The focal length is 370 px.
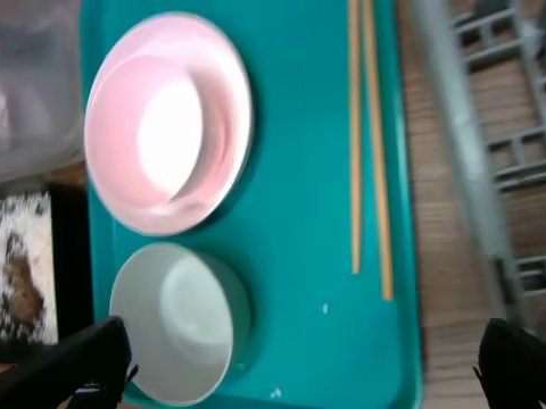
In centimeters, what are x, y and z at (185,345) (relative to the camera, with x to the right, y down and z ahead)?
(-7.5, 12.4, 33.0)

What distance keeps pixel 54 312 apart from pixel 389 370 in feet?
1.190

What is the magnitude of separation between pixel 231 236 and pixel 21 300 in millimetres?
266

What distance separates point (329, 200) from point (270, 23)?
0.492 ft

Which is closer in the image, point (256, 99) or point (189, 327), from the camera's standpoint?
point (256, 99)

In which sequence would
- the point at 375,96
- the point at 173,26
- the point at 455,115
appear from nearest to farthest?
the point at 455,115 < the point at 375,96 < the point at 173,26

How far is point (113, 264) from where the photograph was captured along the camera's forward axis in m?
0.379

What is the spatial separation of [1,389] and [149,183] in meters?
0.284

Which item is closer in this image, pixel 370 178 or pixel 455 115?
pixel 455 115

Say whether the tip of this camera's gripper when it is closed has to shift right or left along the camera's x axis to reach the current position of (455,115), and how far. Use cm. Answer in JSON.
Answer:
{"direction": "right", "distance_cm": 6.5}

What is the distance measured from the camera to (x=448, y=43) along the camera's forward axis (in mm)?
141

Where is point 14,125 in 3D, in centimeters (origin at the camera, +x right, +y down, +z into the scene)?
(-21.8, -6.7, 32.8)

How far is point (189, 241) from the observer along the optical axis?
33.3cm

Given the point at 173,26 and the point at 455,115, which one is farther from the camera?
the point at 173,26

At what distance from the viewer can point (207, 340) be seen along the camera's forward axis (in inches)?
12.69

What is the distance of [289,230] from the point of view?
287 millimetres

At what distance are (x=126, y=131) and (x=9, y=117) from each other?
91mm

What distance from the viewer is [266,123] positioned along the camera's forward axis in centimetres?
29.6

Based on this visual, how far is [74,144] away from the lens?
395 mm

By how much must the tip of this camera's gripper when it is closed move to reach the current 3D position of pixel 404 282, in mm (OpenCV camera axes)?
(81, 18, 147)

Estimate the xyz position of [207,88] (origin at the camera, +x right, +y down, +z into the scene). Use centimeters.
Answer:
(-5.0, -9.1, 29.3)

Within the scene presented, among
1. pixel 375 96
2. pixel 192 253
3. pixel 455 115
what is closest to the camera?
pixel 455 115

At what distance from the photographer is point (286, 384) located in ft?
0.947

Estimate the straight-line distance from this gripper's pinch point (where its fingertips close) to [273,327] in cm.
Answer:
20.9

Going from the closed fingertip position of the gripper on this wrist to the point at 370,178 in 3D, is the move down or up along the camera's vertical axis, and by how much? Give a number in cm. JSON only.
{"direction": "up", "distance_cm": 5.2}

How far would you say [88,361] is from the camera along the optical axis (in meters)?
0.082

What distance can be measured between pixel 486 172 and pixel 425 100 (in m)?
0.120
